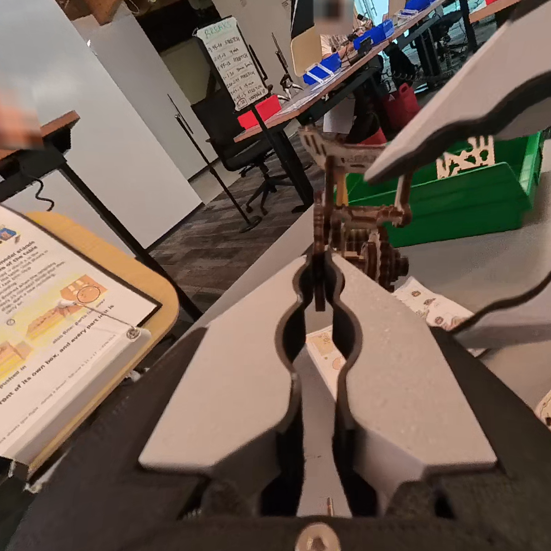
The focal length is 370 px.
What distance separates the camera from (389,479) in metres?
0.063

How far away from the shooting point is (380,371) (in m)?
0.078

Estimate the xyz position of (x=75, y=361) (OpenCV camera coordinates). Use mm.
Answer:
(-187, 84, 376)

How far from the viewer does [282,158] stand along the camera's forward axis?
1.886 metres

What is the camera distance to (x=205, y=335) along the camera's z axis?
9.4 cm

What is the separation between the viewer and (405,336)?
8.7cm

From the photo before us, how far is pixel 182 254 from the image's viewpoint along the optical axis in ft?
12.870

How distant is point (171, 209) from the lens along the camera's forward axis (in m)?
4.984

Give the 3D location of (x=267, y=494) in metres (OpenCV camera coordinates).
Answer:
(-0.004, 0.202, 0.330)

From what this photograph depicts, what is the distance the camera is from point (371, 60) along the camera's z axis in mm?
2796

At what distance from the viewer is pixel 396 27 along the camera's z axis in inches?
121.32

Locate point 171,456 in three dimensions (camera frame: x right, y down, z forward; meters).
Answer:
(-0.018, 0.032, 0.066)
